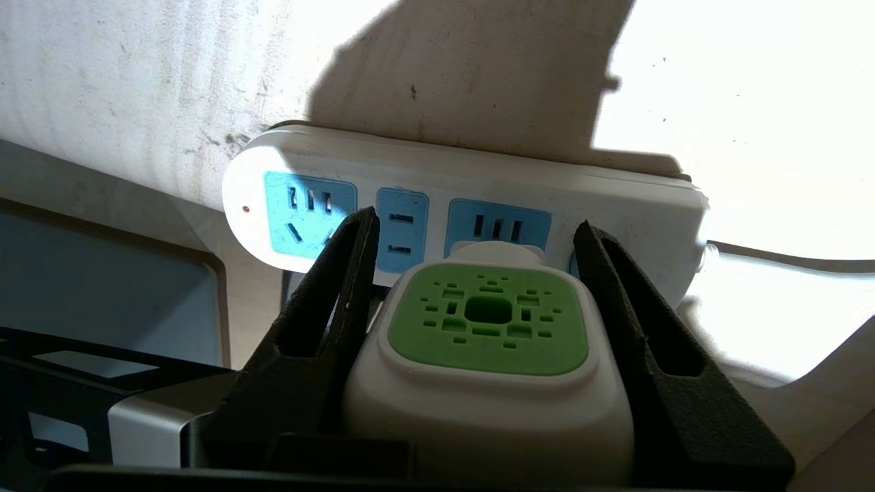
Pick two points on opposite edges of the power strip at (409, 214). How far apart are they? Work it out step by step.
Actual size: about 18.9 cm
Endpoints: (223, 188), (700, 256)
Size in the image = sqrt((700 - 223)^2 + (256 - 188)^2) = 482 px
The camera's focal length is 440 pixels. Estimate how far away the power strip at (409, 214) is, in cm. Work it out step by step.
Distance = focal length * actual size / size in the image = 440 * 18.9 / 482 = 17.3 cm
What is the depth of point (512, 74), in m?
0.170
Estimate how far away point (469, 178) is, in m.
0.161
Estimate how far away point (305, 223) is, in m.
0.181
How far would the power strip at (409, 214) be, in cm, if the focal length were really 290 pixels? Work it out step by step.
Distance = focal length * actual size / size in the image = 290 * 18.9 / 482 = 11.4 cm
